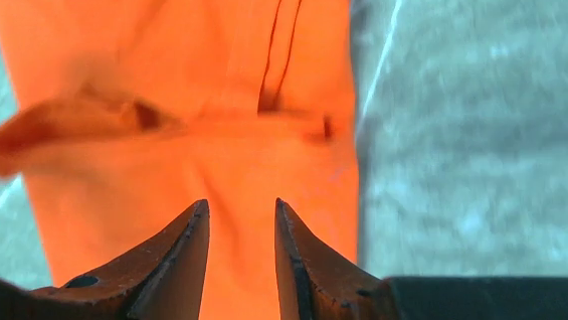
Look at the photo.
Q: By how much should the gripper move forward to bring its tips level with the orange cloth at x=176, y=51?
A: Approx. 9.2 centimeters
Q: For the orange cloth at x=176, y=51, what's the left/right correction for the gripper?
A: Left 3.6 centimeters
